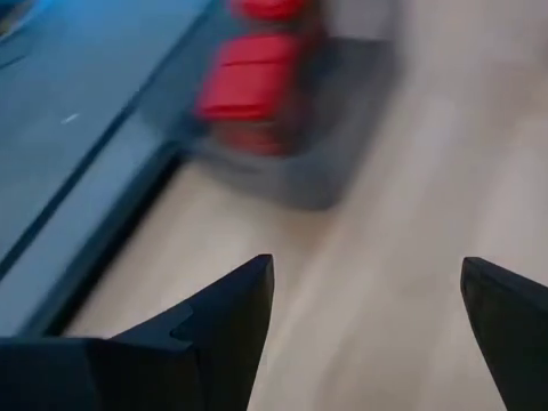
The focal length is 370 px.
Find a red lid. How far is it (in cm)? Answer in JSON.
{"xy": [247, 87], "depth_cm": 22.5}
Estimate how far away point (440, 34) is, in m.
0.330
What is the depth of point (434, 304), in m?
0.231
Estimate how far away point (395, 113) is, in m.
0.301
